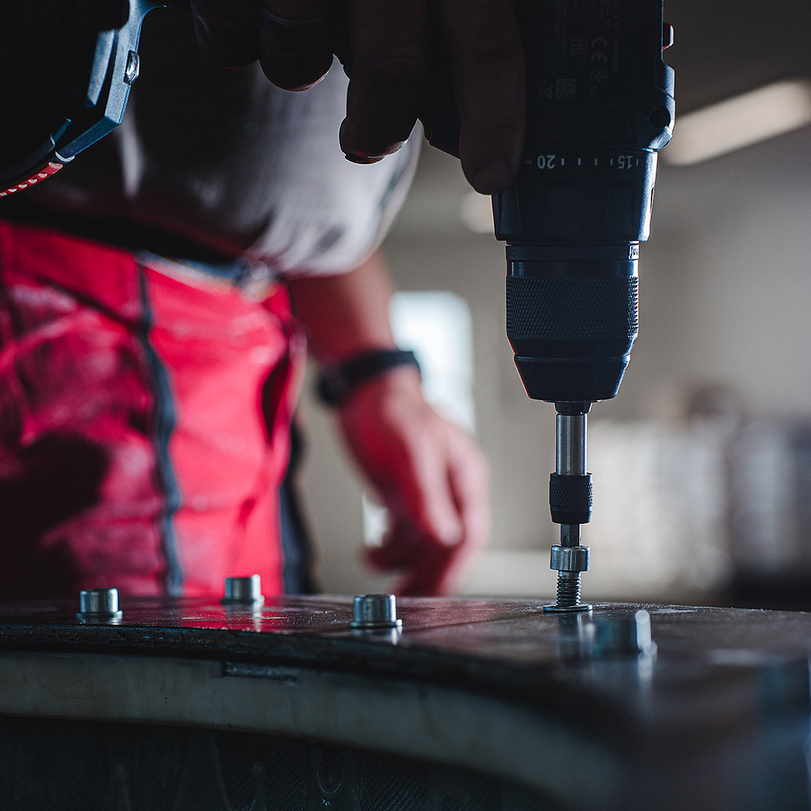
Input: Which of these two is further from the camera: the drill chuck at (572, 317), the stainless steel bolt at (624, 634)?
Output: drill chuck
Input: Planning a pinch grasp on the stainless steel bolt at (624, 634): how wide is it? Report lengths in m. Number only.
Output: 0.012
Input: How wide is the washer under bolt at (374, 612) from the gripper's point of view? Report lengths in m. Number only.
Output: 0.014
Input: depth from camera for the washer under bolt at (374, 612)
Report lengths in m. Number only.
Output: 0.437
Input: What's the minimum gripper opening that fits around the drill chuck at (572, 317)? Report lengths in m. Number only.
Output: 0.046
